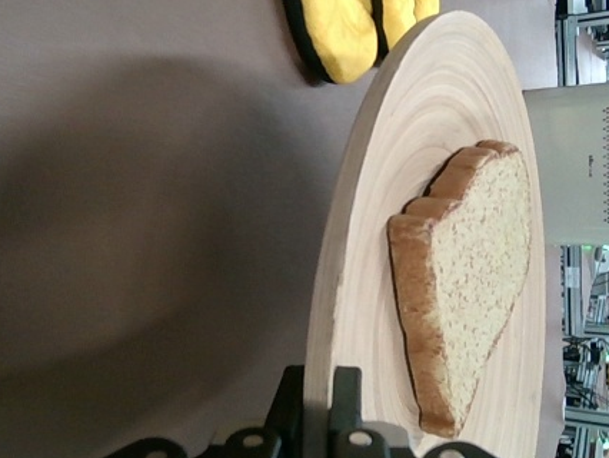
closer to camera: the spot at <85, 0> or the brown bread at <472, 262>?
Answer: The spot at <85, 0>
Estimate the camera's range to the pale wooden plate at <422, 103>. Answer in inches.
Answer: 8.4 in
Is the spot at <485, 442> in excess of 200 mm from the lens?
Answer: Yes
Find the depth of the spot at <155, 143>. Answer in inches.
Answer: 9.1 in
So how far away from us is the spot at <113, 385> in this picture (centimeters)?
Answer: 21.5 cm
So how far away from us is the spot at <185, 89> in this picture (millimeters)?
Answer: 244 mm
